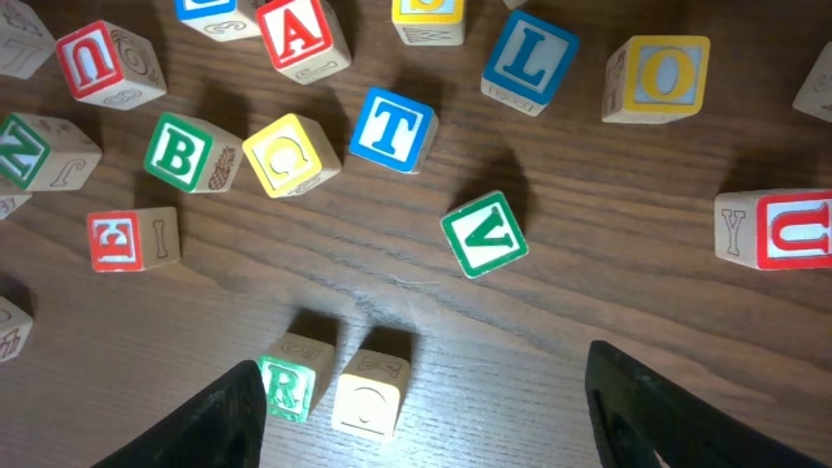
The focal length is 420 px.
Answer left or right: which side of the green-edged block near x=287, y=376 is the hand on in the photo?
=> right
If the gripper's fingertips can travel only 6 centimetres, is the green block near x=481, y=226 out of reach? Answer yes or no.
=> Yes.
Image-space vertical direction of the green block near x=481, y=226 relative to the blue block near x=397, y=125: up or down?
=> down
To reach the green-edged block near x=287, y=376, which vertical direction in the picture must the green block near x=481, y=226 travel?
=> down
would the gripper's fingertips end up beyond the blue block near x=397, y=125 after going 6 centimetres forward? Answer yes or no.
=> No.
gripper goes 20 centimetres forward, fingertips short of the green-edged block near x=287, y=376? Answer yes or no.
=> No.
